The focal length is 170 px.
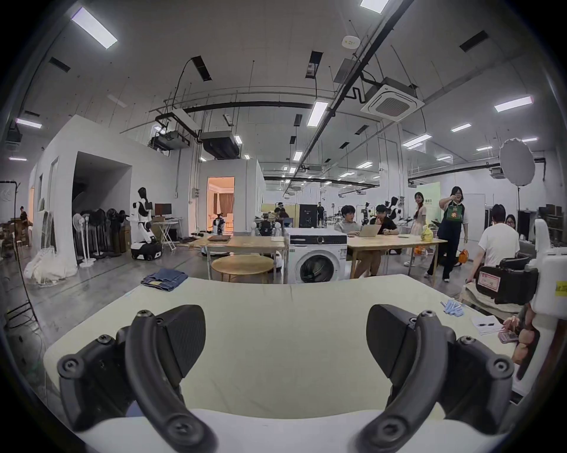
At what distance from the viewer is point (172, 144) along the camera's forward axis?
449.1 centimetres

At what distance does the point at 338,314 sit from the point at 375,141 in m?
7.827

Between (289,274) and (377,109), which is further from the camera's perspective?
(377,109)

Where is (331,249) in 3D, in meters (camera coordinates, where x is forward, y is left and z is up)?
(1.570, -0.457, -0.218)

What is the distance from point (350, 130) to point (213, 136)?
19.969ft

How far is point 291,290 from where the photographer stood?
100.8 cm

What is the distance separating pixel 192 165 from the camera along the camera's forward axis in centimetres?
531.5

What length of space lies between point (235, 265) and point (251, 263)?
0.197m

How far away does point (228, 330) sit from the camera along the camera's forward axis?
22.82 inches

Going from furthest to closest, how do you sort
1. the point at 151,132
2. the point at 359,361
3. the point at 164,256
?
the point at 151,132, the point at 164,256, the point at 359,361

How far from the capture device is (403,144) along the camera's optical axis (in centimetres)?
412.2

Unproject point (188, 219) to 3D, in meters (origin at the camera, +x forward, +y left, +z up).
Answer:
(5.392, 3.378, 0.266)

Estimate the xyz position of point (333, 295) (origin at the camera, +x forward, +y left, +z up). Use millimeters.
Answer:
(925, -299, -411)

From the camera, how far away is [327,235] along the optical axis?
1.560 m

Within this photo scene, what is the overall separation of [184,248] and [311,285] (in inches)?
166.15

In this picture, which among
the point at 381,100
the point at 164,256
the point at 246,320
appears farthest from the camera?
the point at 164,256

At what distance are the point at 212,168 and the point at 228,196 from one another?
1320 mm

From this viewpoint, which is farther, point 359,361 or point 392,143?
point 392,143

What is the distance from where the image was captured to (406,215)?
5.531m

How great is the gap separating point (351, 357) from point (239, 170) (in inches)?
257.31

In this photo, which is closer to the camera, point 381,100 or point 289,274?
point 289,274

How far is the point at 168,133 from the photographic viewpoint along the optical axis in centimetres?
390.9

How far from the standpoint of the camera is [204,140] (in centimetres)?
451.7
